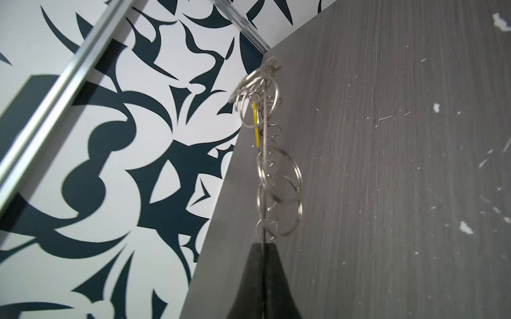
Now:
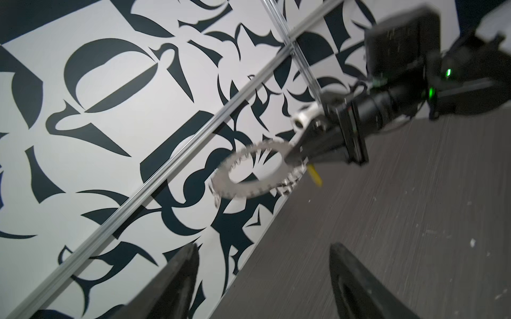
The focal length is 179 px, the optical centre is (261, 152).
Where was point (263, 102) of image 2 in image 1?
[152, 39]
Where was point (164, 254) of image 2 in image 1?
[76, 291]
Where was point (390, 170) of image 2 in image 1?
[327, 67]
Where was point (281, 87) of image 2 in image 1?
[173, 12]
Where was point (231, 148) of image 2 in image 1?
[124, 118]
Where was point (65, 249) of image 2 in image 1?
out of view
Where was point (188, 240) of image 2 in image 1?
[110, 257]
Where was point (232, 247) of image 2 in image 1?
[182, 235]
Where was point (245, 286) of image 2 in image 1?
[206, 271]
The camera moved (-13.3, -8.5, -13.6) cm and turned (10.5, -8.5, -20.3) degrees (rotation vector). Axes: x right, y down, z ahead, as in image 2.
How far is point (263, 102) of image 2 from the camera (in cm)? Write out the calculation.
Match in image 1: (152, 39)
Lens distortion: small, but non-square pixels can throw off triangulation
Estimated depth ~ 72.7 cm
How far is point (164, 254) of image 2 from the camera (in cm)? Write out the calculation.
Match in image 1: (76, 291)
Lens distortion: small, but non-square pixels can throw off triangulation
Estimated depth ~ 53.7 cm
